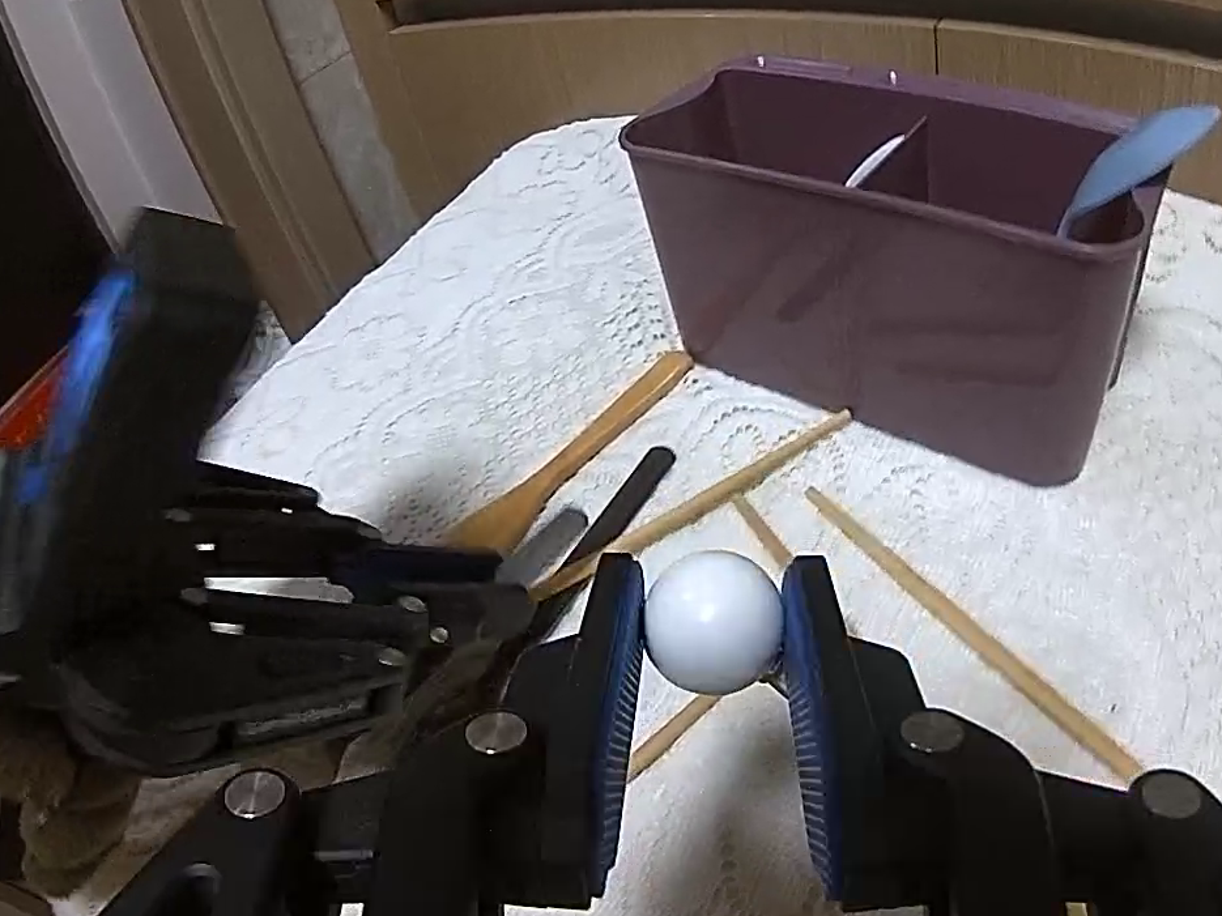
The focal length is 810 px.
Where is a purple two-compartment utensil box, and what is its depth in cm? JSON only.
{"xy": [888, 305], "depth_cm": 25.6}
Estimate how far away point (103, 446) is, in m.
0.111
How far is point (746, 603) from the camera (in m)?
0.112
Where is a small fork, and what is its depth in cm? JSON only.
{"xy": [627, 498], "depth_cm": 30.0}
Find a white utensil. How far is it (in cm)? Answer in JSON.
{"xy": [880, 158], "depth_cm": 27.8}
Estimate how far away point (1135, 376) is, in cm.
29.5
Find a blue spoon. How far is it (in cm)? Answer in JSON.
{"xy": [1140, 158], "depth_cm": 21.3}
